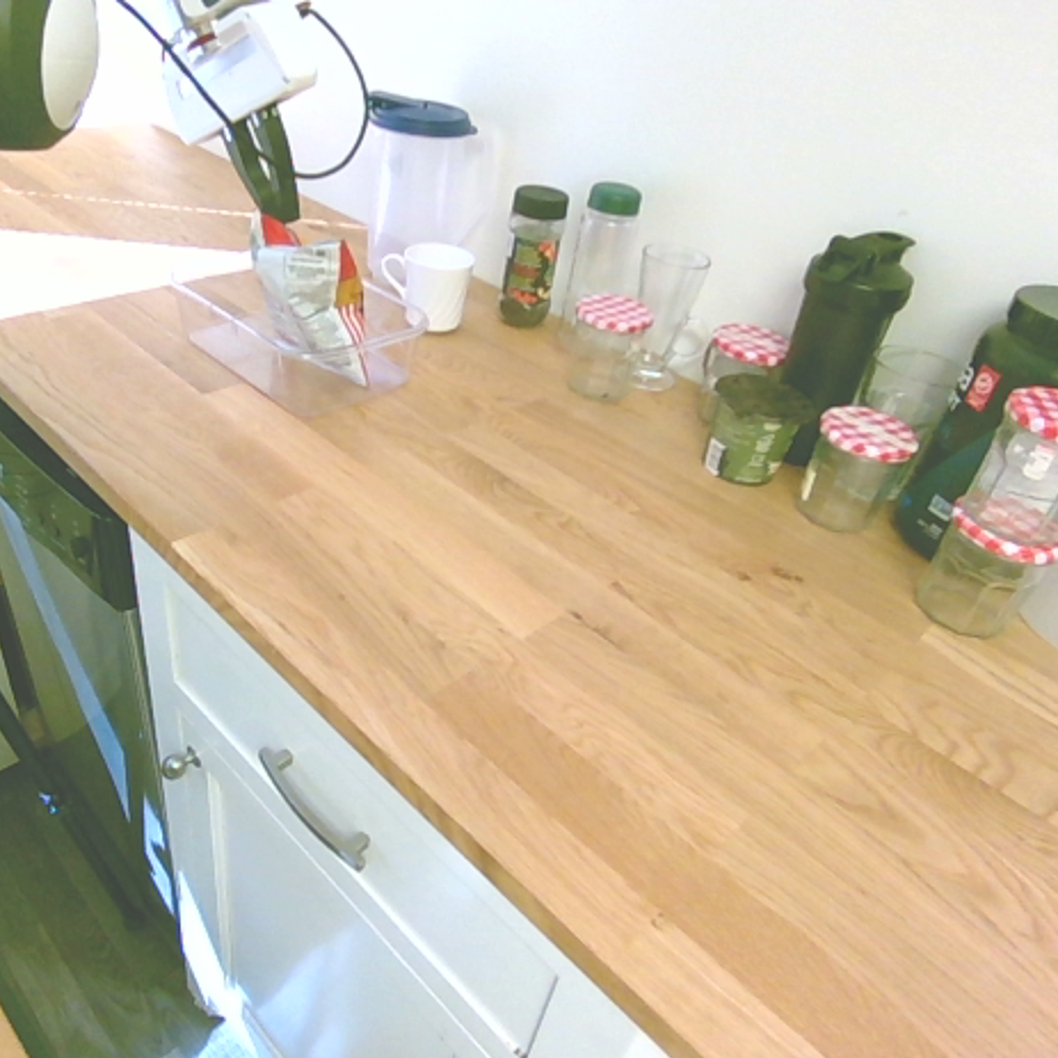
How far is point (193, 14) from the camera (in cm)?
76.1
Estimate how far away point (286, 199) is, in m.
0.850
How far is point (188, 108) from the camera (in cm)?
86.2
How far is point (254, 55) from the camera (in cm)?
76.4
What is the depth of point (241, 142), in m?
0.844
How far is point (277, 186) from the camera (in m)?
0.839
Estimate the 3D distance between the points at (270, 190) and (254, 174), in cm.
2.4
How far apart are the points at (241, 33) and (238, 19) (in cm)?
1.8
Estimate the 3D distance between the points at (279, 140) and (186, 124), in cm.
11.8
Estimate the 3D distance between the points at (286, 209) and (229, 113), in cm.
9.6
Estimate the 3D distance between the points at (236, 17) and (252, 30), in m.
0.016
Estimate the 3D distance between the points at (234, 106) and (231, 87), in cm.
1.5
